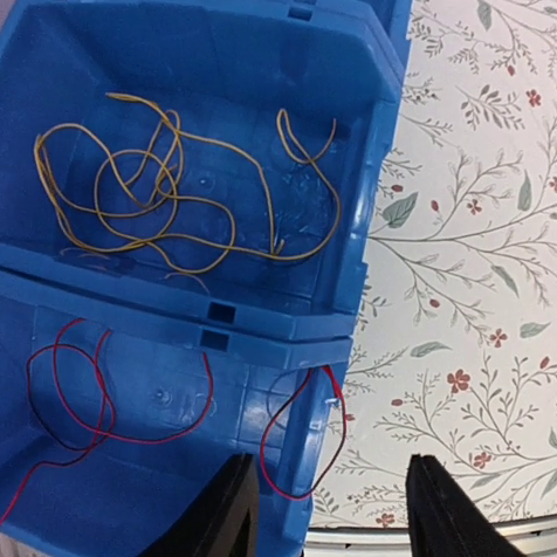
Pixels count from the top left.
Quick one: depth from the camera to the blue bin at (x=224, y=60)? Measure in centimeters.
It's 20.6 cm away.
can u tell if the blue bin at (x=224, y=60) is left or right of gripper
I'm going with left.
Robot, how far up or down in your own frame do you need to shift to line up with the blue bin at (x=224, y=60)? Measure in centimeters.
Roughly 11.0 cm up.
